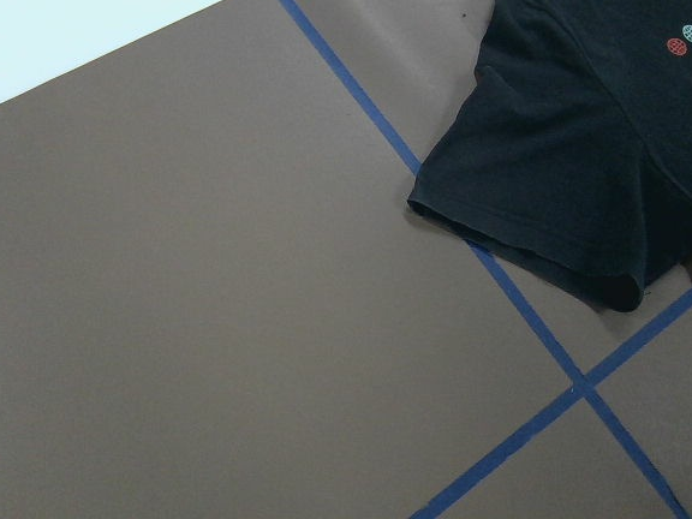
Planning a pinch grasp: is the sleeve narrower than the 0.095 m finger gap? Answer yes or no. No.
